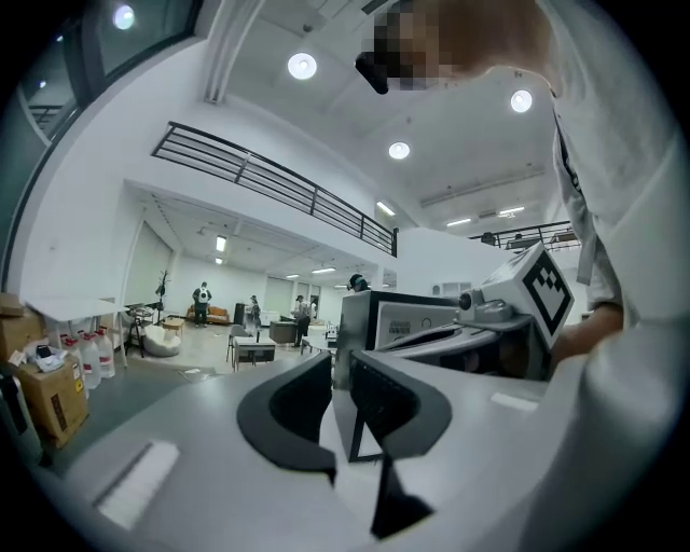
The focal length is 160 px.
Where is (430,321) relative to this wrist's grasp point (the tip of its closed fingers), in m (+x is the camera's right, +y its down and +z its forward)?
(0.370, 0.158, 0.500)

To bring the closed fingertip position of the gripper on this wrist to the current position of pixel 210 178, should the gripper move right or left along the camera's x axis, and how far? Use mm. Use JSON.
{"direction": "left", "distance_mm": 1956}

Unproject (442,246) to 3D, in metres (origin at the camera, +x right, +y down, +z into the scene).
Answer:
(2.789, -0.678, 3.962)

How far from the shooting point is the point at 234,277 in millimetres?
6033

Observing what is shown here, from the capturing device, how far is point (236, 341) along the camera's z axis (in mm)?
2146

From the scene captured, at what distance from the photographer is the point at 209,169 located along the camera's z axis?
6.456ft

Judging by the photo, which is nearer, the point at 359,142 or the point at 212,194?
the point at 212,194

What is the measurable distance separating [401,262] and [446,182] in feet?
12.068

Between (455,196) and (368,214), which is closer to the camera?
(368,214)

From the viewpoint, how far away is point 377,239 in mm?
5151

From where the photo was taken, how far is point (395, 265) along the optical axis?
494.8cm

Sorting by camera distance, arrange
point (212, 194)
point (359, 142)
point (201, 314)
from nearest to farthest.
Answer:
point (212, 194), point (359, 142), point (201, 314)

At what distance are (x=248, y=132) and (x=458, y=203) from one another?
7699 millimetres

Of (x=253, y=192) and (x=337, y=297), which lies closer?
(x=253, y=192)

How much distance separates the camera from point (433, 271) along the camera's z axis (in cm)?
397.2

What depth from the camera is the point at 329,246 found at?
3.301 m

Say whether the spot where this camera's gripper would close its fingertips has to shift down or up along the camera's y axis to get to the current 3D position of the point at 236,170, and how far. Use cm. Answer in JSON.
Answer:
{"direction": "up", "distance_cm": 179.7}

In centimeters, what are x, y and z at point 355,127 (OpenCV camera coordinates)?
(44.0, -409.2, 372.7)

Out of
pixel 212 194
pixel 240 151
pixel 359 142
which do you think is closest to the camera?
pixel 212 194

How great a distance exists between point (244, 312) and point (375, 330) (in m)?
7.133

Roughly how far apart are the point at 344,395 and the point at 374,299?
326mm

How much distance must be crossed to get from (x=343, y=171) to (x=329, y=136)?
1113mm

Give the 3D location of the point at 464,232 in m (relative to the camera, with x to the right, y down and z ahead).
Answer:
(6.179, -1.939, 6.823)

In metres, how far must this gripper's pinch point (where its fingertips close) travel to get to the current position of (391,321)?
0.530

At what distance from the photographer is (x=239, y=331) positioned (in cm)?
309.7

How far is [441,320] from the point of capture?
0.589 meters

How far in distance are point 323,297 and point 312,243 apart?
14.179 feet
